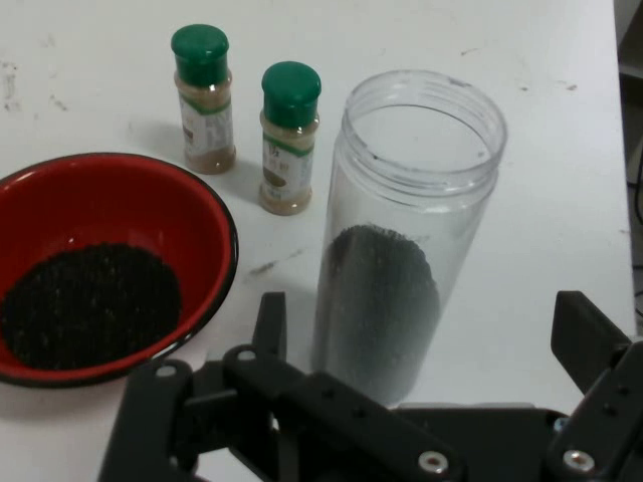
The range from the camera to the spot at pixel (280, 270) is 402 millimeters.
The range from the camera to the spot at pixel (35, 131) is 473 millimeters.
The range from the camera to the spot at pixel (128, 293) is 362 millimeters.
The range from the camera to the spot at pixel (330, 351) is 317 millimeters.
The range from the camera to the red bowl near (151, 215) is 384 millimeters.
